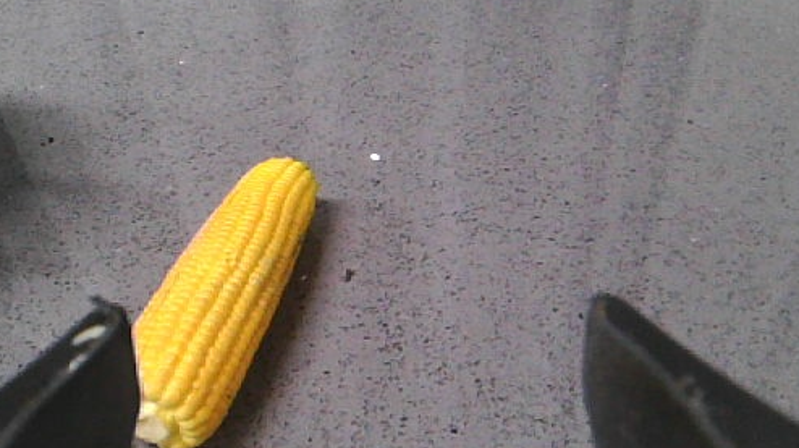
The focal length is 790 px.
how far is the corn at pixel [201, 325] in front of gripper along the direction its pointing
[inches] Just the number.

6.7

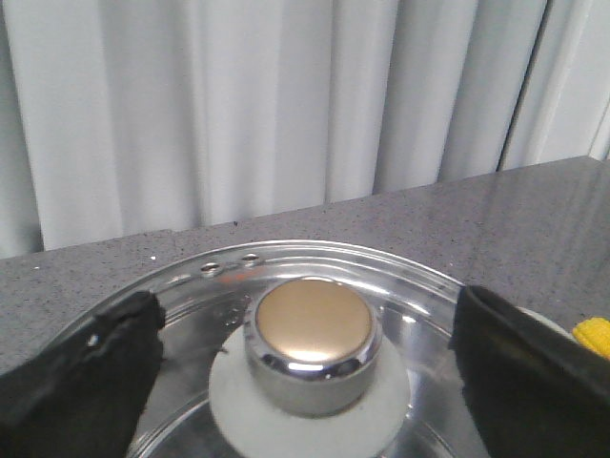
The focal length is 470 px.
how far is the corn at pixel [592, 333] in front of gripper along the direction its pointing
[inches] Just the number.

8.8

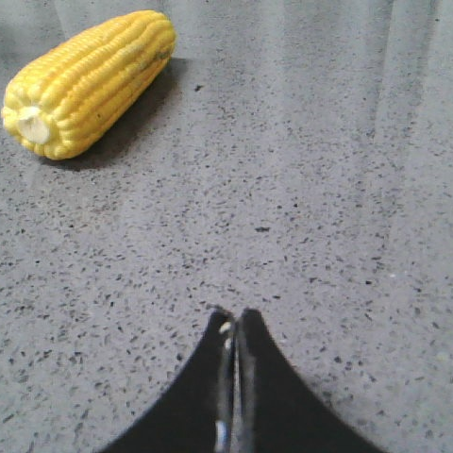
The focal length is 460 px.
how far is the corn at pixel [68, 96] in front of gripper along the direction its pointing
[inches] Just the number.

5.4

